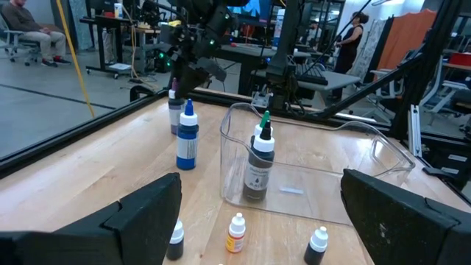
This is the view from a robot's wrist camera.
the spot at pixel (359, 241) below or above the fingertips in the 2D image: below
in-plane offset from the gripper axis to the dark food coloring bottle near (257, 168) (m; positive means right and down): (0.016, 0.094)
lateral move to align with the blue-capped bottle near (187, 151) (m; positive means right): -0.093
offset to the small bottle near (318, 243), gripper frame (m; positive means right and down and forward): (0.076, 0.140, 0.103)
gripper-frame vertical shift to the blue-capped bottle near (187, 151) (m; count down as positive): 0.102
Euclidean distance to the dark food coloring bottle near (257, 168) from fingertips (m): 0.209
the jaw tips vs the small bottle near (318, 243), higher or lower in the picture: higher
